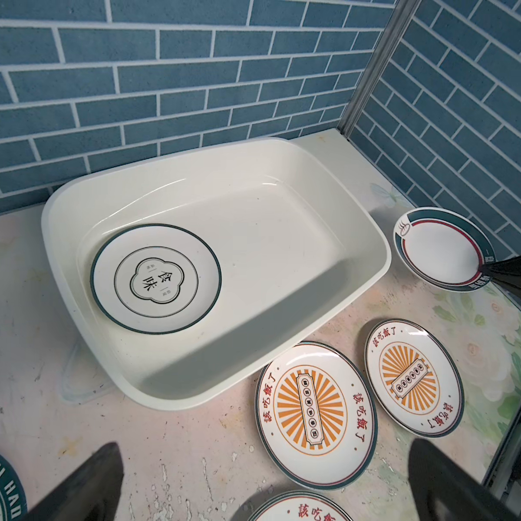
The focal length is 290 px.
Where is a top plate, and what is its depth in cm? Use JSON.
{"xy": [444, 246], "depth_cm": 53.7}
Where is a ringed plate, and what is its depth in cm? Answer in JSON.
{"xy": [412, 370], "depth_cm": 49.7}
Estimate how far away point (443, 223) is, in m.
0.56
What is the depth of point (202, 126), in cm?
56.2
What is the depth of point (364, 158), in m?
0.87
